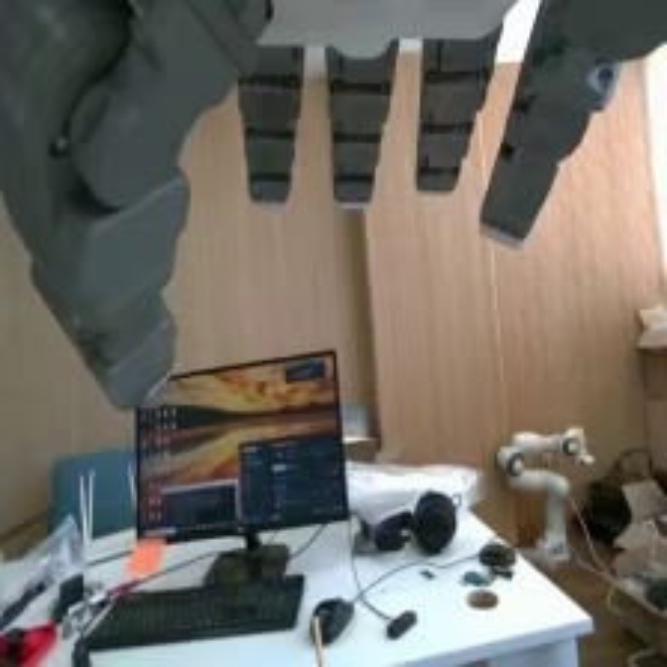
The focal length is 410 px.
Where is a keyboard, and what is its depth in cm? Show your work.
Pixel: (266, 605)
Edges: (100, 624), (299, 601)
Size in the image = √((299 - 100)² + (624 - 601)²) = 200 px
Physical size ≈ 41.6 cm
Depth = focal length · physical size / size in the image = 410 · 41.6 / 200 = 85.3 cm
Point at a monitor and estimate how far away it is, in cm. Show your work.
Pixel: (251, 448)
Edges: (139, 457), (341, 437)
Size in the image = √((341 - 139)² + (457 - 437)²) = 203 px
Physical size ≈ 51.3 cm
Depth = focal length · physical size / size in the image = 410 · 51.3 / 203 = 103.6 cm
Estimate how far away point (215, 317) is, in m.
2.623
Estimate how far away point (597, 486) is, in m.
2.608
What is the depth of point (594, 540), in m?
2.539
